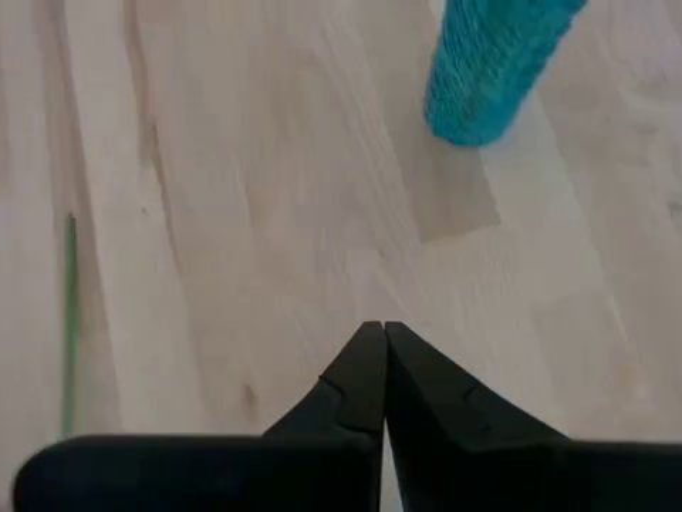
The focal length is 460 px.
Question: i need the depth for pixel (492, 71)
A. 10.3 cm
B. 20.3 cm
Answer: B. 20.3 cm

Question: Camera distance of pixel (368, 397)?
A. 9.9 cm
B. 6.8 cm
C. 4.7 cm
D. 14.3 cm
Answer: B. 6.8 cm

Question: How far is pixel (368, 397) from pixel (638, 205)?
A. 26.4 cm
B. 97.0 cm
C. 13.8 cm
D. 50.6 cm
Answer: A. 26.4 cm

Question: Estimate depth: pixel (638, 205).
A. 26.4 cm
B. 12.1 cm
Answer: A. 26.4 cm

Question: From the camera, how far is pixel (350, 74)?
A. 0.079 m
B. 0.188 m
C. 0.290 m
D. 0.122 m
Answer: C. 0.290 m

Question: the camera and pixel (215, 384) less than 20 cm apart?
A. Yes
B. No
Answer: B. No

